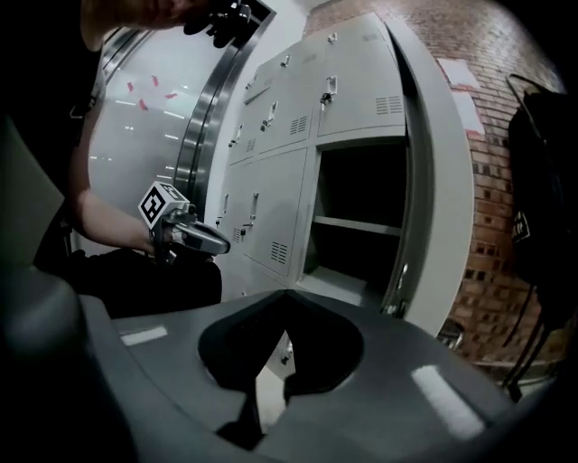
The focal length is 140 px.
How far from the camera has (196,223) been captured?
259 mm

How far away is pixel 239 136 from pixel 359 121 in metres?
0.655

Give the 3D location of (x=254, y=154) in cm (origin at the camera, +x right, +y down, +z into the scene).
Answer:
(-15.9, -34.3, 56.6)

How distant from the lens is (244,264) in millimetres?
575

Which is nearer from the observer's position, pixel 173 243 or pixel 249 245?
pixel 173 243

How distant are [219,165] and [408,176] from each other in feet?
2.847

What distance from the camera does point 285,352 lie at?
15.75 inches

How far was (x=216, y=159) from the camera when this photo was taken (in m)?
0.694

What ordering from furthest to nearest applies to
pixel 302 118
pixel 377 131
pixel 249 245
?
pixel 249 245 > pixel 302 118 > pixel 377 131

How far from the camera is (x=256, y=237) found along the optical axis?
52.5 cm

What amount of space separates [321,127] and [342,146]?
9.6 cm

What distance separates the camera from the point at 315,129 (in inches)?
14.83

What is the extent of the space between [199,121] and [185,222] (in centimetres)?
93.3

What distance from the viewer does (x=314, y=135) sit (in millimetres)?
378

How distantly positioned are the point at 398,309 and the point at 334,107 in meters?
0.591

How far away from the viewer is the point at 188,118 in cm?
64.1

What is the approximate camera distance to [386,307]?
25.1 cm

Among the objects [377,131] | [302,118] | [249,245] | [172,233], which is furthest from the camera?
[249,245]

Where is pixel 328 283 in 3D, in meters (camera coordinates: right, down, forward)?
(0.121, 0.167, 0.398)

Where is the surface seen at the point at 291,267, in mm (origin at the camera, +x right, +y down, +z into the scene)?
(6, 118, 417)

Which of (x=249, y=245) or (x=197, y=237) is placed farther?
(x=249, y=245)

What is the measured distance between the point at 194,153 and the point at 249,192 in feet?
1.917

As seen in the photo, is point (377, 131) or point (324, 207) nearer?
point (377, 131)
